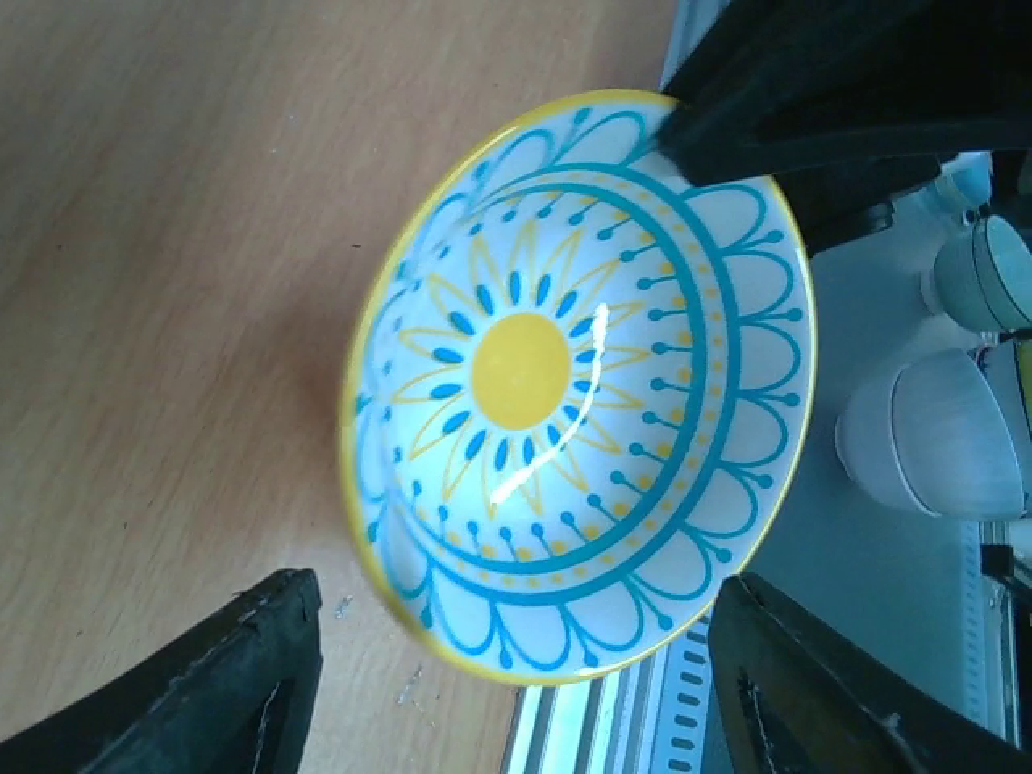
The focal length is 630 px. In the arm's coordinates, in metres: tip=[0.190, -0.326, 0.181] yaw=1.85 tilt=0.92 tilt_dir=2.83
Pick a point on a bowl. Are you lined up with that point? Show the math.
Bowl: pixel (578, 379)
Where the gripper would land if lowered straight down: (423, 594)
Offset right in the picture ≈ 0.055 m
Offset up in the picture ≈ 0.055 m
Picture right, in the arm's axes = (cos(yaw), sin(yaw)) = (cos(1.85), sin(1.85)) = (-0.276, 0.961)
Picture up, in the arm's axes = (-sin(yaw), cos(yaw)) = (-0.961, -0.276)
Move = offset right × picture right + offset up × picture up = 0.055 × (-0.276, 0.961) + 0.055 × (-0.961, -0.276) = (-0.068, 0.038) m
Target = tip + move = (0.190, -0.326) + (-0.068, 0.038) = (0.122, -0.288) m
Length of the move = √((-0.068)² + 0.038²) = 0.078 m
Lined up (within 0.02 m)? 0.078 ≥ 0.02, so no
